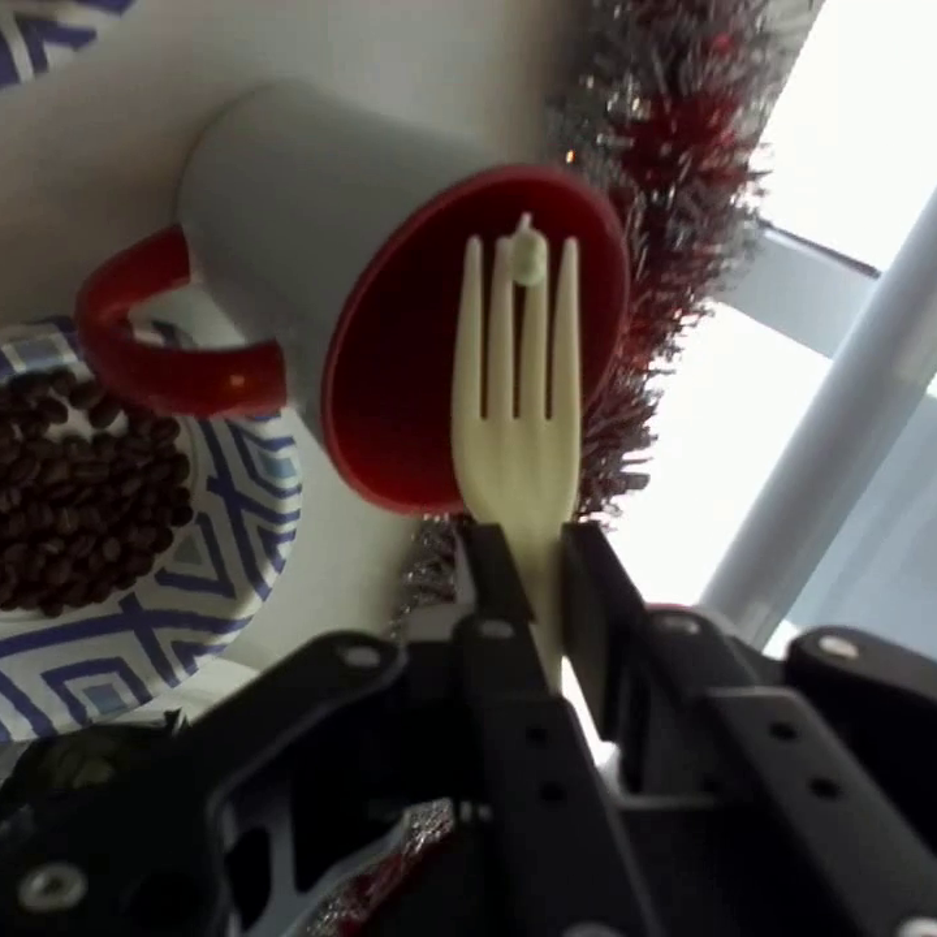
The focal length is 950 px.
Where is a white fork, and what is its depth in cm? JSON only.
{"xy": [519, 475], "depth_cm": 16.9}
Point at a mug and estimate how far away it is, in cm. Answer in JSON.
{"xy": [307, 195], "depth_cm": 21.9}
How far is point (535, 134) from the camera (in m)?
0.336
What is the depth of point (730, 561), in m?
0.493
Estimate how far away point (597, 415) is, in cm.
37.0
